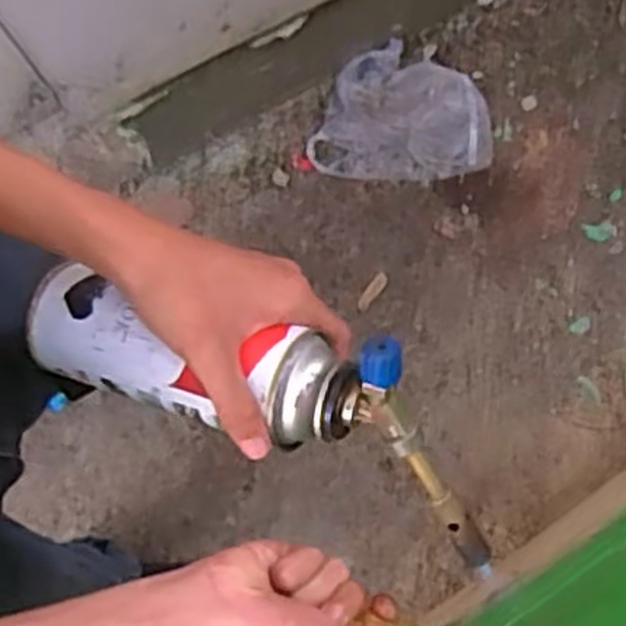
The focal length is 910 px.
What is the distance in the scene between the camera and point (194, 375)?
1.526ft

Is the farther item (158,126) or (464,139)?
(464,139)

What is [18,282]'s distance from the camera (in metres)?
0.621

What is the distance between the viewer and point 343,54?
4.365 feet

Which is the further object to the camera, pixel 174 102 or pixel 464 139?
pixel 464 139

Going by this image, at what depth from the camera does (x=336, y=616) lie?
0.465 meters

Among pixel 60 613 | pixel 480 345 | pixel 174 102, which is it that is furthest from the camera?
pixel 480 345

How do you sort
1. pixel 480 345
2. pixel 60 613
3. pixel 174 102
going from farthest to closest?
pixel 480 345
pixel 174 102
pixel 60 613

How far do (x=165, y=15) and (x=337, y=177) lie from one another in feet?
1.398

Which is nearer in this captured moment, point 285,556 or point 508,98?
point 285,556

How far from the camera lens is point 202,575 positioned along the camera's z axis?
450 millimetres

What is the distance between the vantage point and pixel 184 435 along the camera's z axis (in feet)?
4.356

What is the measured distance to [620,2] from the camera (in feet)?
4.629

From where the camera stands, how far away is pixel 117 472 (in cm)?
134.2

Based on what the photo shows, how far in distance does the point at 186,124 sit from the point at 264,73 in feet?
0.430

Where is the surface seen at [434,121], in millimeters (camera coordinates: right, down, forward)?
(187, -294, 1393)

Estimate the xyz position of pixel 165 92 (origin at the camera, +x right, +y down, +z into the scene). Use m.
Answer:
(-0.187, -0.282, 1.195)

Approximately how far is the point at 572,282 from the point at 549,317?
64mm

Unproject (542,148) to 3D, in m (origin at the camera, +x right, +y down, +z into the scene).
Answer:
(0.351, -0.253, 1.371)

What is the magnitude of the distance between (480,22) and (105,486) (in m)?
0.903

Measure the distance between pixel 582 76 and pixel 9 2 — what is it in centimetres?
86.2

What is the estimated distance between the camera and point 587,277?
52.68 inches

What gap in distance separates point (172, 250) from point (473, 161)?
99.8cm
